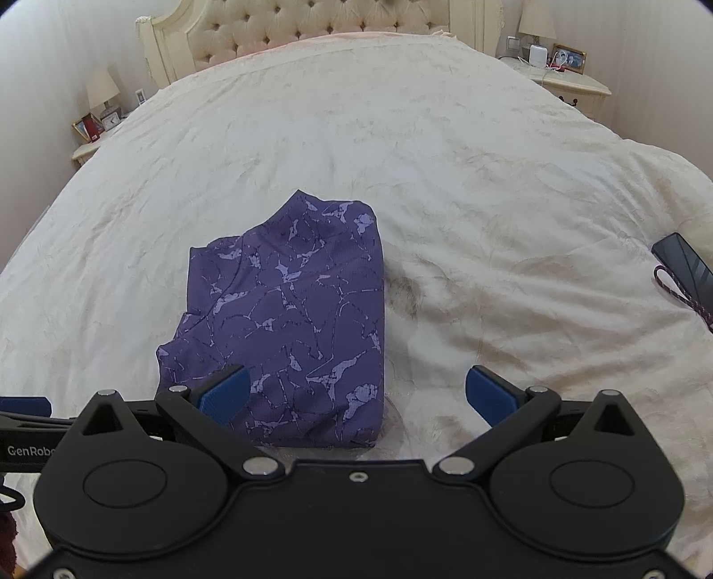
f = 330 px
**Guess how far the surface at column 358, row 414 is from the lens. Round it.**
From the look of it, the surface at column 358, row 414 is 25 centimeters from the camera.

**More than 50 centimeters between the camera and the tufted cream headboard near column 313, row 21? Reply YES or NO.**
YES.

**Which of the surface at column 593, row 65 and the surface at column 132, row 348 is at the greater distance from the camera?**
Of the two, the surface at column 593, row 65 and the surface at column 132, row 348, the farther is the surface at column 593, row 65.

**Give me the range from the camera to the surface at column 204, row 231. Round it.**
Measured from the camera, the surface at column 204, row 231 is 51 centimeters away.

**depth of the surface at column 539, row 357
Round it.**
From where the picture was taken, the surface at column 539, row 357 is about 28 centimeters away.

